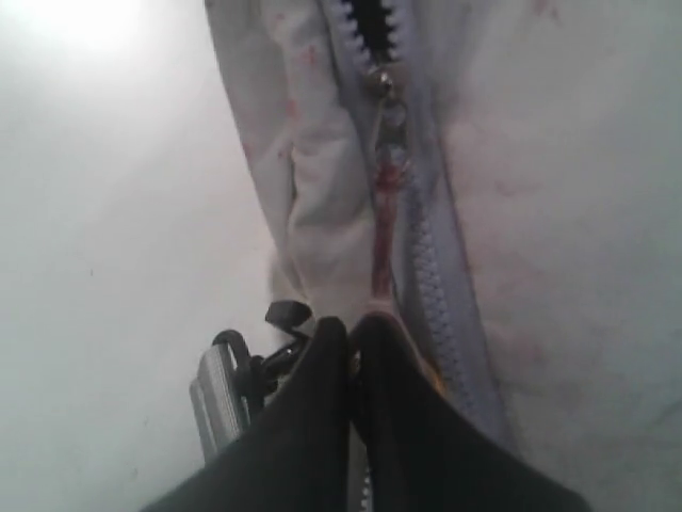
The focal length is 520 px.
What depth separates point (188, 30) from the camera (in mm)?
330

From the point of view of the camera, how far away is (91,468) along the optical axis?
0.858 ft

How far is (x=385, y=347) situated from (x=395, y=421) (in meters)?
0.03

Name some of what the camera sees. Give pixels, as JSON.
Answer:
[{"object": "slider", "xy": [382, 80]}, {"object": "strap clip", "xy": [229, 373]}]

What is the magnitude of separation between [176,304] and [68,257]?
0.08 metres

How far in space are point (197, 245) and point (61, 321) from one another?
8.9 cm

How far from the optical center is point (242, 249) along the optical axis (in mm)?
273

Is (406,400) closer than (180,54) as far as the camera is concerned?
Yes

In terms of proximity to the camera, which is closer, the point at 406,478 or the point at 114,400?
the point at 406,478

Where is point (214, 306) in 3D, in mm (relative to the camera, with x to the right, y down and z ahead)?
(-64, 38, 268)

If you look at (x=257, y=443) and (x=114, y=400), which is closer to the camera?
(x=257, y=443)

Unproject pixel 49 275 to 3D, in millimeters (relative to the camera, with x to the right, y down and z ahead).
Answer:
(-167, 25, 306)

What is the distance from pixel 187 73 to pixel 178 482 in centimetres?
22.6

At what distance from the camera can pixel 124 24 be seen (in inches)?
13.75

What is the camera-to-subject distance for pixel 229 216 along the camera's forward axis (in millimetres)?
281

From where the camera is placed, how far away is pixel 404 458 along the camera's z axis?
67 mm

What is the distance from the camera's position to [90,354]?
281 mm

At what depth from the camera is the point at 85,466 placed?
263 mm
